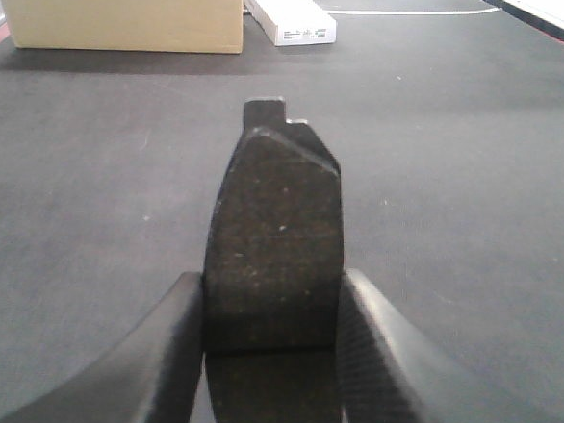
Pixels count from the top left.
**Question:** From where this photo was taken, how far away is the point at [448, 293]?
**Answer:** 44.6 centimetres

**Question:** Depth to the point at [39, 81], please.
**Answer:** 79.5 centimetres

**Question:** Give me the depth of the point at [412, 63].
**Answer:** 94.4 centimetres

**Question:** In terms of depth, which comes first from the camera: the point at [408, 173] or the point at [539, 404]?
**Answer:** the point at [539, 404]

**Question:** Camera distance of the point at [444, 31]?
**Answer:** 113.6 centimetres

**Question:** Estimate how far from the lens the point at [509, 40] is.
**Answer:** 109.0 centimetres

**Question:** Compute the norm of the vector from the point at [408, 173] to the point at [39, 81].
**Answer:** 62.8 centimetres

